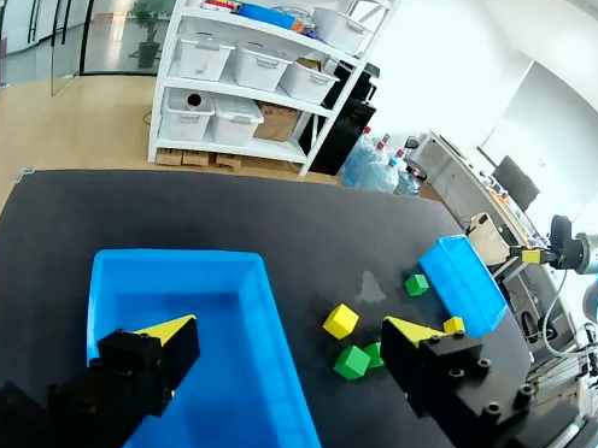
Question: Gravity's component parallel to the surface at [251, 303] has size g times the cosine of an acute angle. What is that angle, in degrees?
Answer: 5

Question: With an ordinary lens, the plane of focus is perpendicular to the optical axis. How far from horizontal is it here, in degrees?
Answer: 50

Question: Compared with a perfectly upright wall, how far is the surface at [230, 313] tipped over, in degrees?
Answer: 88

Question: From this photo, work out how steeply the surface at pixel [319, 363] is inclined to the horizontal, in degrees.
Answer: 0

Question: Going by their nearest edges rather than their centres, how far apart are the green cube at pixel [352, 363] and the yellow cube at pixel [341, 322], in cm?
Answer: 2

